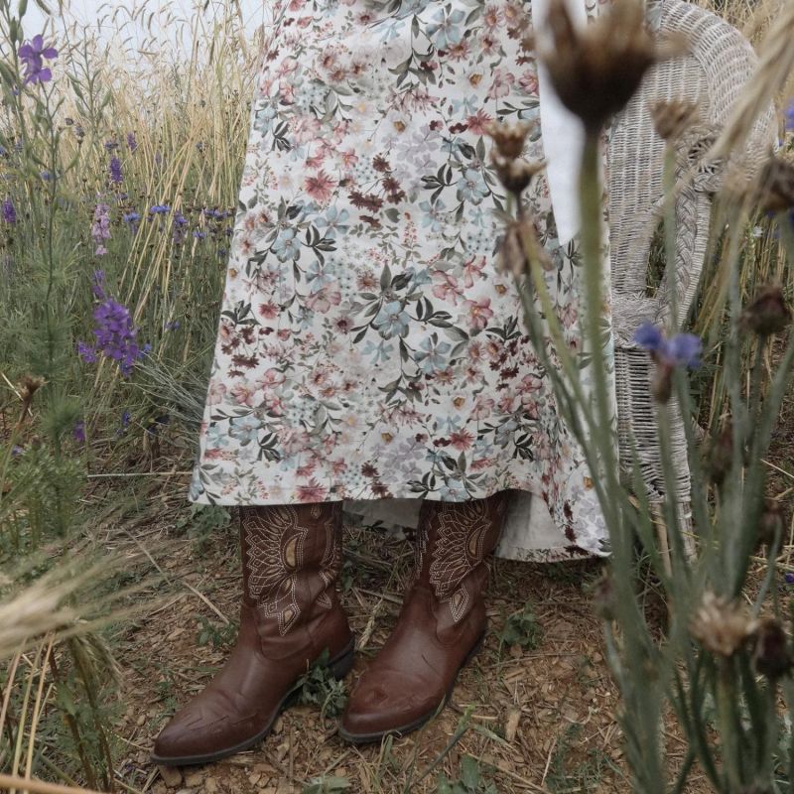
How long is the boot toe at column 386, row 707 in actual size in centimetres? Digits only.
10.1
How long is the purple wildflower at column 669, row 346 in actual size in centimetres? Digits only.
3.6
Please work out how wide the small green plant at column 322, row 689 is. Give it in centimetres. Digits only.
5.5
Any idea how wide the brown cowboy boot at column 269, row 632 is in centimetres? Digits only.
11.6
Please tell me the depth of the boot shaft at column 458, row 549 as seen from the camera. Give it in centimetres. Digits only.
120.1
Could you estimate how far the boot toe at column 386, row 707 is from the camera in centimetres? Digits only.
110.8
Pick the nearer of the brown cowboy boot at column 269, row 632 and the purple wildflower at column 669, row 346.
purple wildflower
